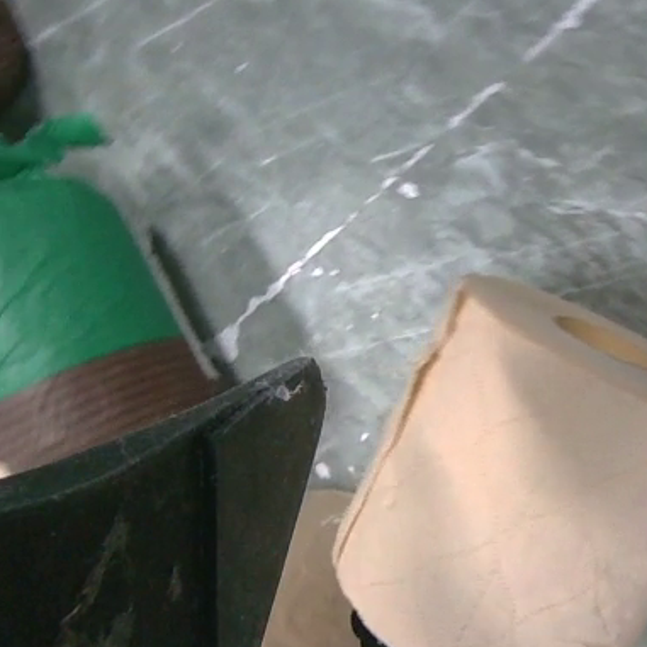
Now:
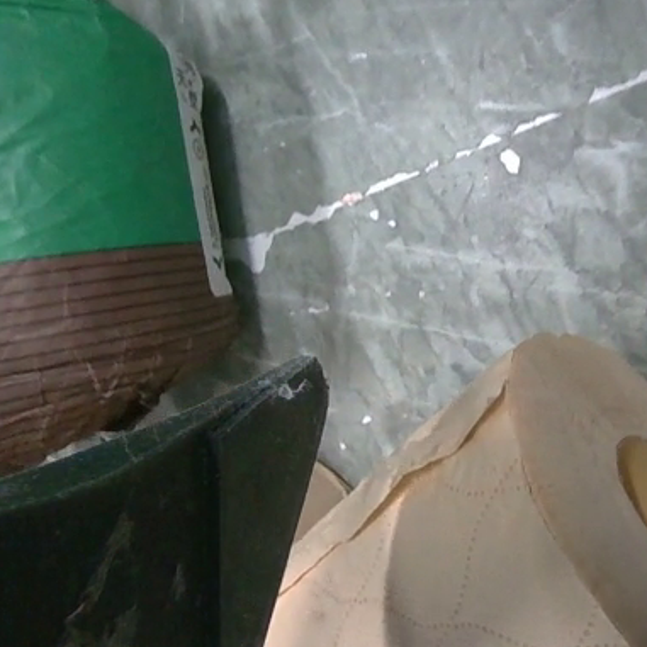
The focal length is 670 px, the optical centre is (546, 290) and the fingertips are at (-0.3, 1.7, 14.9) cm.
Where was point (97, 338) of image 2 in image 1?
[133, 419]
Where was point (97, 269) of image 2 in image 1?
[117, 366]
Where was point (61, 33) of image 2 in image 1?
[41, 201]
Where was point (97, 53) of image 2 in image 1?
[70, 210]
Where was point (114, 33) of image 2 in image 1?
[76, 195]
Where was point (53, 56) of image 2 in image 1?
[40, 218]
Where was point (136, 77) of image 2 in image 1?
[103, 220]
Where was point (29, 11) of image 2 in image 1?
[15, 190]
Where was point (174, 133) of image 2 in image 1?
[141, 258]
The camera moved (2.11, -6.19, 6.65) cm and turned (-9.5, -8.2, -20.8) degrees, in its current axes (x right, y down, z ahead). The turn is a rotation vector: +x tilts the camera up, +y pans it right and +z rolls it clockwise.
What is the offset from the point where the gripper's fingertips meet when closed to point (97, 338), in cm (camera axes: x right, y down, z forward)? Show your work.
Match in image 1: (133, 419)
Lens distortion: small
Corrected for the turn = (133, 419) rotated by (9.5, 8.2, 20.8) degrees = (256, 177)
Disparity in y = 177 - 338 = -161 px
Pixels from centre = 177 - 290 = -113 px
Depth = (focal length × move down - pixels from centre × move ahead) / disparity = (670 × (-6.19) - (-113) × 6.65) / (-161) = (-4147.3 - (-751.45)) / (-161) = -3395.85 / (-161) = 21.1 cm
Right of the camera ≈ -14.3 cm
Down from the camera ≈ 1.5 cm
From the fingertips = (right, down, depth) - fingertips = (-14.3, 1.5, 21.1) - (-0.3, 1.7, 14.9) = (-14.0, -0.2, 6.2) cm
Between the fingers? no
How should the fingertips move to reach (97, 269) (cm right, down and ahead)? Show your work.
Match in image 1: (117, 366)
Lens distortion: small
Corrected for the turn = (117, 366) rotated by (9.5, 8.2, 20.8) degrees = (256, 124)
Disparity in x = 256 - 97 = 159 px
Pixels from centre = 256 - 546 = -290 px
Depth = (focal length × move right - pixels from centre × move ahead) / disparity = (670 × 2.11 - (-290) × 6.65) / 159 = (1413.7 - (-1928.5)) / 159 = 3342.2 / 159 = 21.0 cm
Right of the camera = (x - centre x) × depth / focal length = (97 - 546) × 21.0 / 670 = -14.1 cm
Down from the camera = (y - centre y) × depth / focal length = (269 - 290) × 21.0 / 670 = -0.7 cm
From the fingertips = (right, down, depth) - fingertips = (-14.1, -0.7, 21.0) - (-0.3, 1.7, 14.9) = (-13.8, -2.4, 6.1) cm
Between the fingers? no
